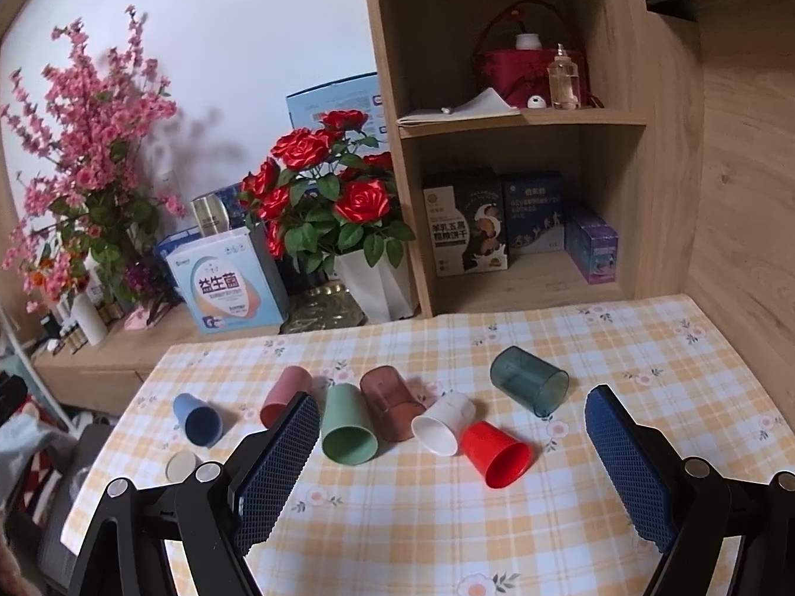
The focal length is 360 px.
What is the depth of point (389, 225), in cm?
56.7
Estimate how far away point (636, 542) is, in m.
0.284
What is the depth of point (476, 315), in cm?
68.1
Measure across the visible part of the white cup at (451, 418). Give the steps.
Real size ~ 8.5 cm
Edge pixels: (424, 446), (471, 399)
Size in the image = sqrt((471 - 424)**2 + (446 - 399)**2) = 66 px
